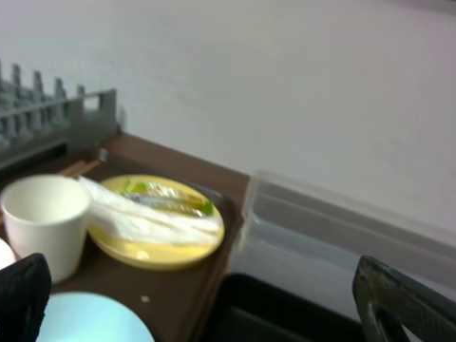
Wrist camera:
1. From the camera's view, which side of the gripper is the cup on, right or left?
left
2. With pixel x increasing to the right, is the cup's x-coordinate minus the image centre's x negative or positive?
negative
